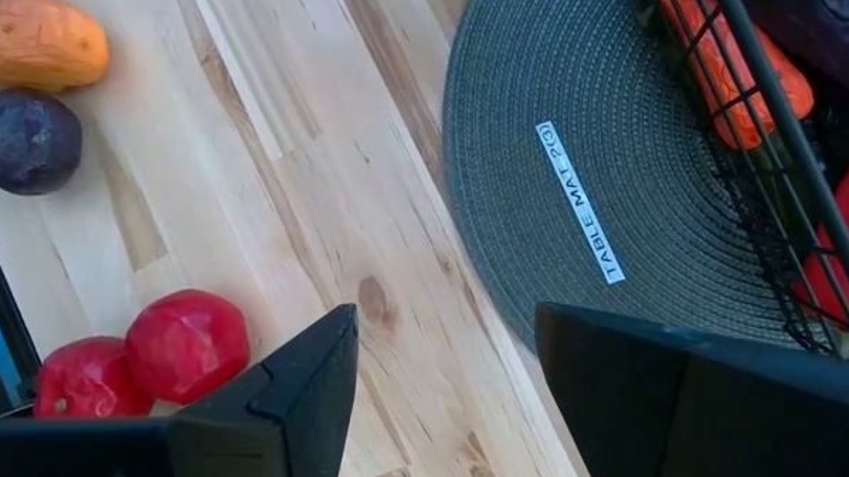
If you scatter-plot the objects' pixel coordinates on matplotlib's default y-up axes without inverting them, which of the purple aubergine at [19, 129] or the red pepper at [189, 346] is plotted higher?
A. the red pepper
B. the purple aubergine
A. the red pepper

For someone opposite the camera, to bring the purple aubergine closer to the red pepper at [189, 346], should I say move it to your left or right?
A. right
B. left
B. left

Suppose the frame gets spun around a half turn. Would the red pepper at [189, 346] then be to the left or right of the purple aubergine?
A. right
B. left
B. left

